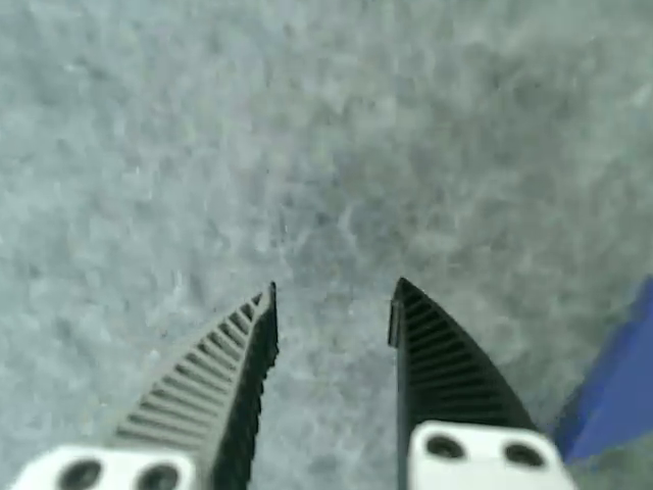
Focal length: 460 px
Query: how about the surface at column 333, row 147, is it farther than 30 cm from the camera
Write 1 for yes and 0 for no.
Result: 0
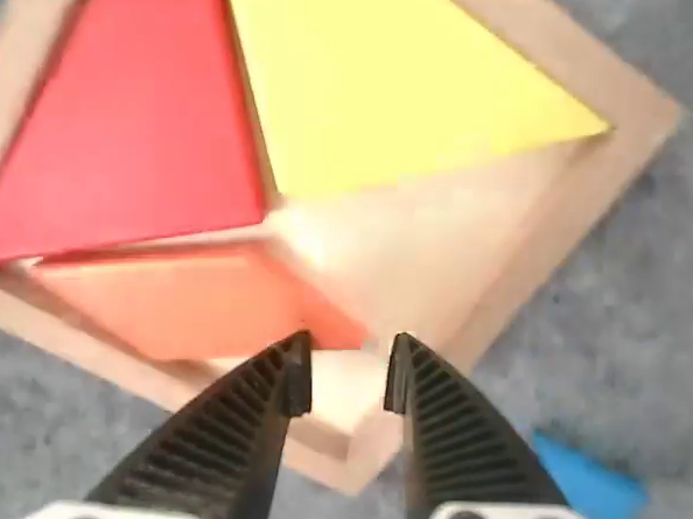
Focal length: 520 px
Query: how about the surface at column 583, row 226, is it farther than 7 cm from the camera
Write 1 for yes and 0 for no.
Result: 1
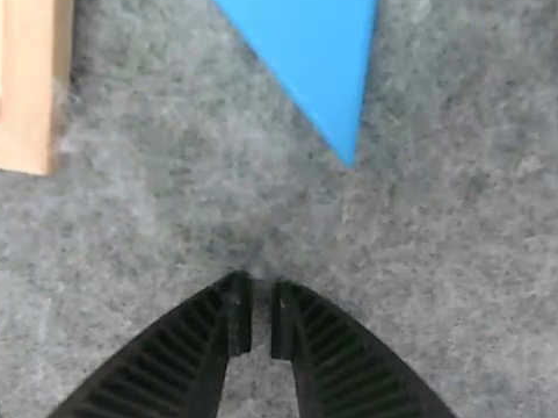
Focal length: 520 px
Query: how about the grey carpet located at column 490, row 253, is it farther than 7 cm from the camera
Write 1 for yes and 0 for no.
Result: 1
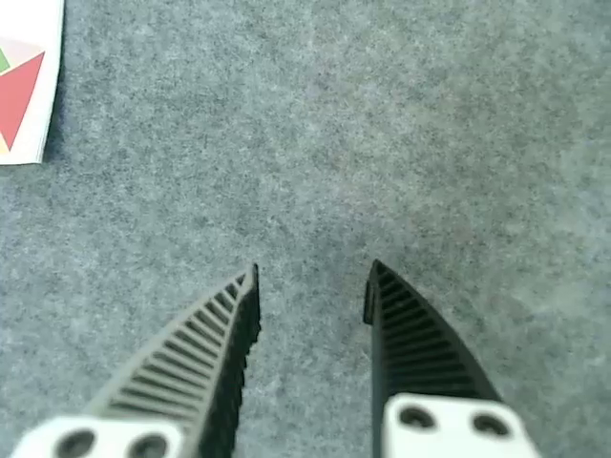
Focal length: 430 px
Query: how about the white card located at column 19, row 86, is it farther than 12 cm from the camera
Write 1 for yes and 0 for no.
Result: 1
